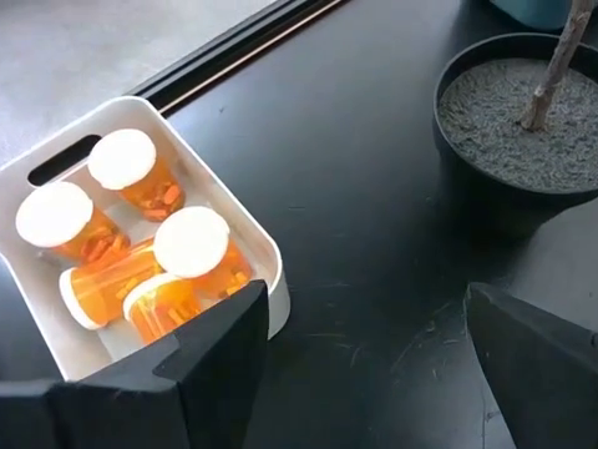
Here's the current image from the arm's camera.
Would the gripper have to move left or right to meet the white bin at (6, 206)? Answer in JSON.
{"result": "left"}
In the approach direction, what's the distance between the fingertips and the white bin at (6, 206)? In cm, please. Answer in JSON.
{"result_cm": 17.4}
